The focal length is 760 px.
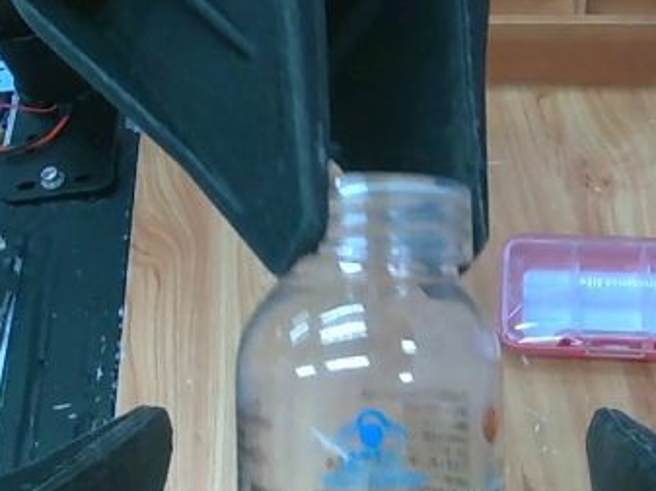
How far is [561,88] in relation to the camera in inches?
18.80

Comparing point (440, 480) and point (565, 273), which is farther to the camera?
point (565, 273)

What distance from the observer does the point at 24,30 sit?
461 mm

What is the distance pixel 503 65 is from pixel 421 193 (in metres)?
0.375

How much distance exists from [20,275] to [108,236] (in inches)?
2.09

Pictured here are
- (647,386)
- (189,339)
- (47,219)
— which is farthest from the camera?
(47,219)

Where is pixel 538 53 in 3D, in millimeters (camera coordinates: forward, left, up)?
(464, -129, 116)

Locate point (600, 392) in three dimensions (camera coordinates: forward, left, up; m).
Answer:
(0.354, -0.133, -0.072)

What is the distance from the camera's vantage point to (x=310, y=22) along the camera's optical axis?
0.410 feet

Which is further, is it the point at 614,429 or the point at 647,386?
the point at 647,386

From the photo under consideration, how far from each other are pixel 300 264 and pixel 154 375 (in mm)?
297

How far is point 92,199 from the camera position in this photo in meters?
0.481

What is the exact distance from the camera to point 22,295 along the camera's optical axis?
445 millimetres

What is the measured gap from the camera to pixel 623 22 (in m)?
0.436

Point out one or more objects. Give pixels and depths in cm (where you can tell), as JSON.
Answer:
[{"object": "clear bottle", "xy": [372, 472]}, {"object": "pink case", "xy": [616, 297], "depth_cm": 36.9}]

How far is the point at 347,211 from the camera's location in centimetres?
12.5

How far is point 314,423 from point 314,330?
0.049 ft

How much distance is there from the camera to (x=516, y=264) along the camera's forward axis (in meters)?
0.388
